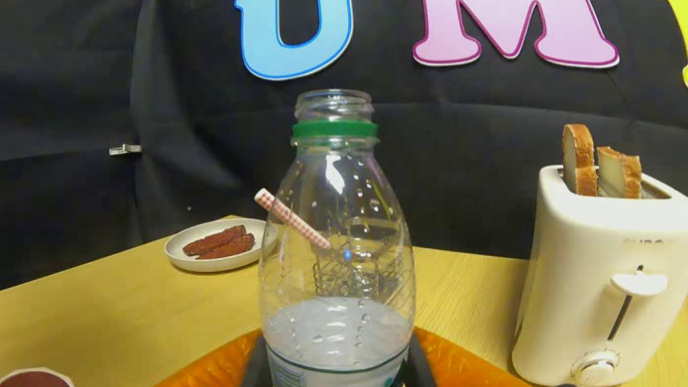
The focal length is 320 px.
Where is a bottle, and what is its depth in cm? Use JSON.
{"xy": [338, 292], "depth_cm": 9.4}
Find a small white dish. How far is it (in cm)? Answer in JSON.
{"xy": [197, 265], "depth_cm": 45.0}
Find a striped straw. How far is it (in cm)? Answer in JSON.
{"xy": [307, 230], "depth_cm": 9.7}
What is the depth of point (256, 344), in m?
0.119
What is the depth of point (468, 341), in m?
0.240
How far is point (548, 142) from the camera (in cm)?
40.2
